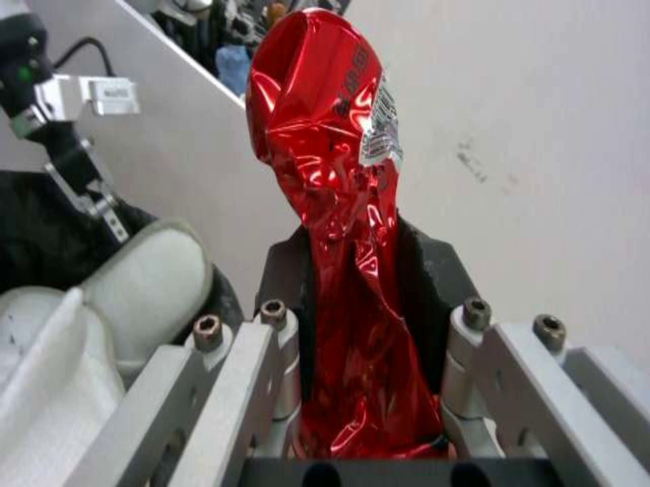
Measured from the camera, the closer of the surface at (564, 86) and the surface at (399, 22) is the surface at (564, 86).
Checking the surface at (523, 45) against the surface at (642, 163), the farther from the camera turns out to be the surface at (523, 45).
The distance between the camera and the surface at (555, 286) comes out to 492 millimetres.
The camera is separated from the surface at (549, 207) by 536 millimetres.
